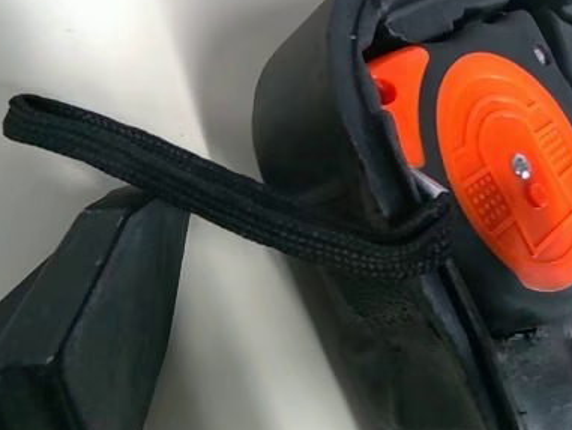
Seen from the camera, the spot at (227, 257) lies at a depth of 0.107 m.
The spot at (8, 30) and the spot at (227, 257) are 0.052 m apart.
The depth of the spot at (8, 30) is 0.099 m.
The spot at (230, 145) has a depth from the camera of 0.114 m.
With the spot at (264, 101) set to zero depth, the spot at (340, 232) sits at -0.025 m.
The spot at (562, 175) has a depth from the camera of 0.119 m.
